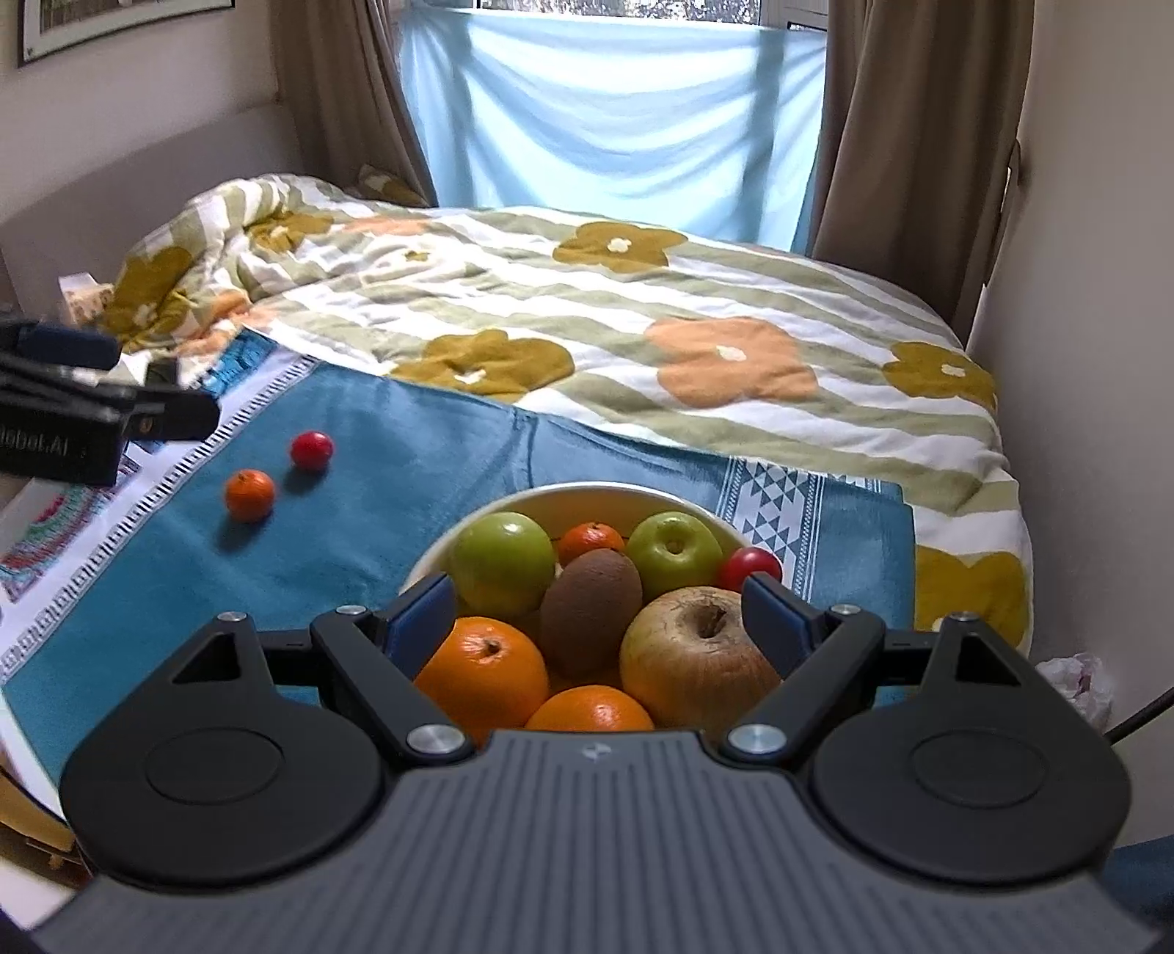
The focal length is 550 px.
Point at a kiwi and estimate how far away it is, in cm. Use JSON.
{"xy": [593, 601], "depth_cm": 24.6}
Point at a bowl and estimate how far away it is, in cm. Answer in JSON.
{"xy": [556, 508], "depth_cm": 31.7}
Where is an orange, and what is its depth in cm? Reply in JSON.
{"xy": [588, 707], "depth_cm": 19.4}
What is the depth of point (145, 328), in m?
0.853
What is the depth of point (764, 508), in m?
0.354
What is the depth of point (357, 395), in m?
0.443
